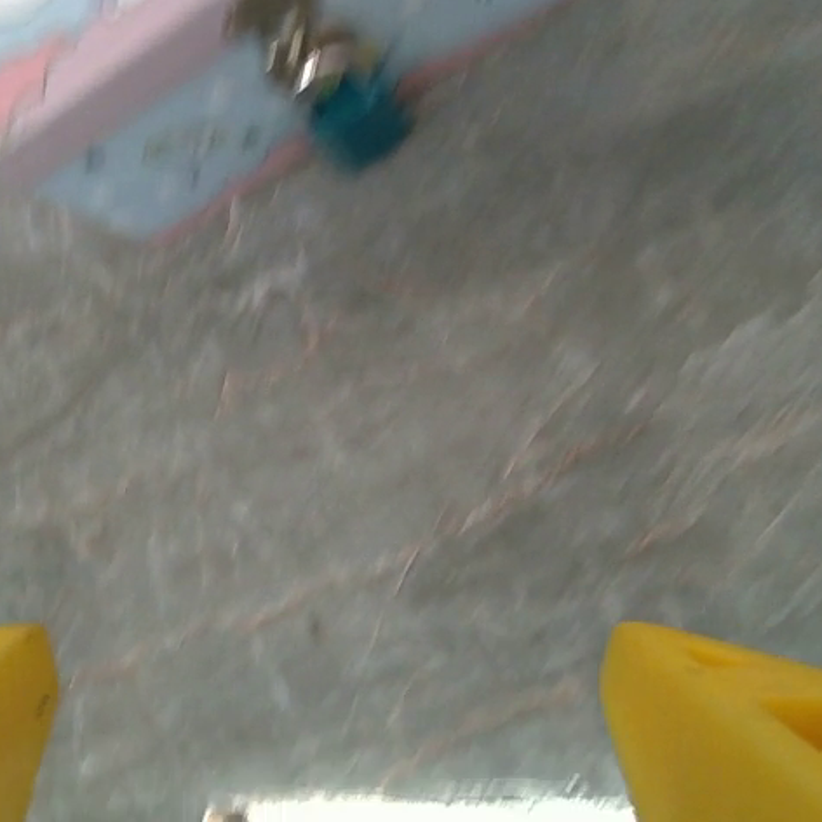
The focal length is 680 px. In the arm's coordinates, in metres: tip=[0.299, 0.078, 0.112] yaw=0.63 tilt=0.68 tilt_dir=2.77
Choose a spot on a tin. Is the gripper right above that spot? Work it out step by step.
Tin: at (110, 108)
Where the gripper would land: (474, 566)
Offset right in the picture ~ -0.066 m
Offset up in the picture ~ 0.109 m
Picture right, in the arm's axes = (cos(yaw), sin(yaw)) = (cos(0.63), sin(0.63)) = (0.808, 0.589)
Picture up, in the arm's axes = (-sin(yaw), cos(yaw)) = (-0.589, 0.808)
Move = offset right * picture right + offset up * picture up = -0.066 * (0.808, 0.589) + 0.109 * (-0.589, 0.808) = (-0.118, 0.049) m
Target = tip + move = (0.299, 0.078) + (-0.118, 0.049) = (0.181, 0.127) m
Length of the move = sqrt((-0.118)**2 + 0.049**2) = 0.128 m
Lined up (within 0.02 m)? 0.128 >= 0.02, so no
